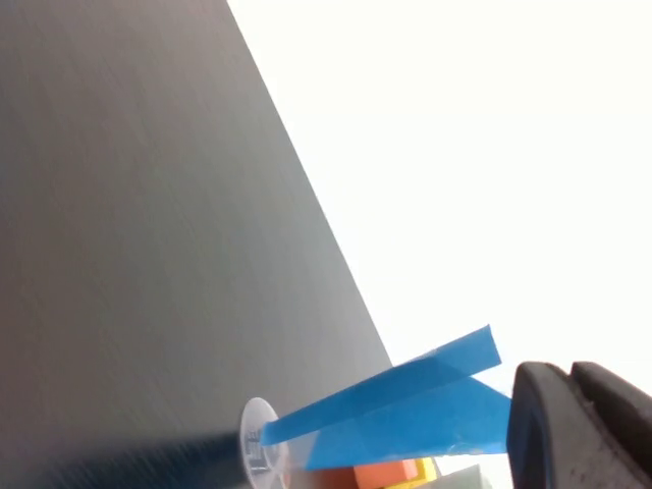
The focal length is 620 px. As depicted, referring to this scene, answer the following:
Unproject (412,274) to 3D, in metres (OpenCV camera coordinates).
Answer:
(0.095, 0.027, 0.702)

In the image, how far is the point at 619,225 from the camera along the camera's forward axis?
0.65 m

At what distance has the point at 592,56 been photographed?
58.3cm

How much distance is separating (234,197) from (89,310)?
0.19 meters

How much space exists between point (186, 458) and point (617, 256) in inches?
21.95

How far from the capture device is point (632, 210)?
0.64m

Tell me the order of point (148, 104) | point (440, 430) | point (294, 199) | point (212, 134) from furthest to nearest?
point (294, 199), point (212, 134), point (148, 104), point (440, 430)

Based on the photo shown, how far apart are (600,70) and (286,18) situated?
11.82 inches

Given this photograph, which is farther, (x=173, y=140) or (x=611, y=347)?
(x=611, y=347)

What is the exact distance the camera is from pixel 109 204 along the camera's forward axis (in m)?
0.25

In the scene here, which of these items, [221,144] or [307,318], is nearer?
[221,144]

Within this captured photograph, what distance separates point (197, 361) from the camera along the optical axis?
0.28 meters

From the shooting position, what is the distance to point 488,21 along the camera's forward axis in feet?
1.90

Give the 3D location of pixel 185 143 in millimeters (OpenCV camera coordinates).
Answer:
(-80, -61, 350)

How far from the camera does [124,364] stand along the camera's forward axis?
8.90 inches

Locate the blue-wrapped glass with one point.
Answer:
[408, 409]

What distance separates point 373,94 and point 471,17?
114mm

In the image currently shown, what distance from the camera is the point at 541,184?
2.098ft
